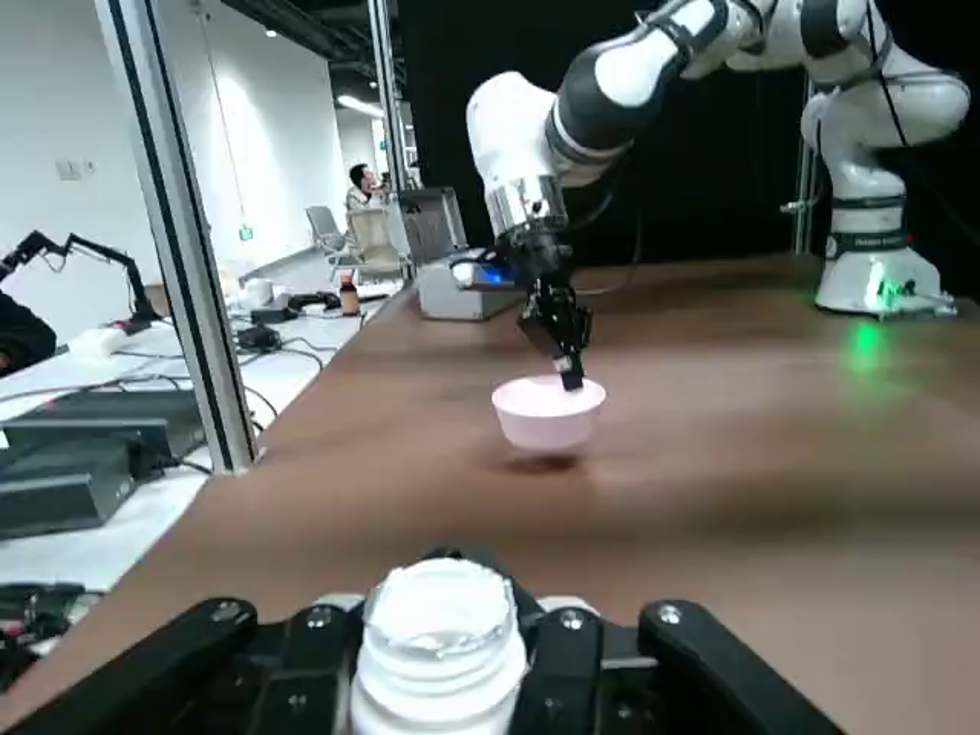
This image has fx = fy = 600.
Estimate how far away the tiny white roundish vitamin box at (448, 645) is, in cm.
10.4
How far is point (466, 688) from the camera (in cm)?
8.7
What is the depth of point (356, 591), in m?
0.479
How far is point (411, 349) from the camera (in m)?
1.120
